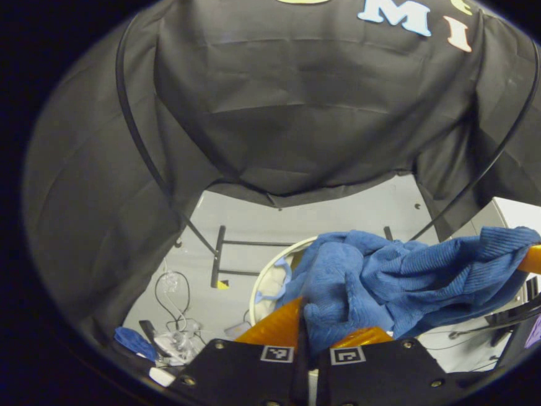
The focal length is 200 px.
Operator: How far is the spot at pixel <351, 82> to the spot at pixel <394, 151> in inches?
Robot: 20.4 inches.
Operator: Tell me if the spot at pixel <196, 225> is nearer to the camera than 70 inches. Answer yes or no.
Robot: Yes.
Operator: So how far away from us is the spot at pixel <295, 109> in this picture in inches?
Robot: 29.0 inches.
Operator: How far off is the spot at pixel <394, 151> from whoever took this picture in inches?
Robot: 35.0 inches.
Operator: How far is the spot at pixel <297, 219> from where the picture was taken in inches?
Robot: 38.2 inches.
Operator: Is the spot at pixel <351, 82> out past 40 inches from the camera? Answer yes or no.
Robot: No.
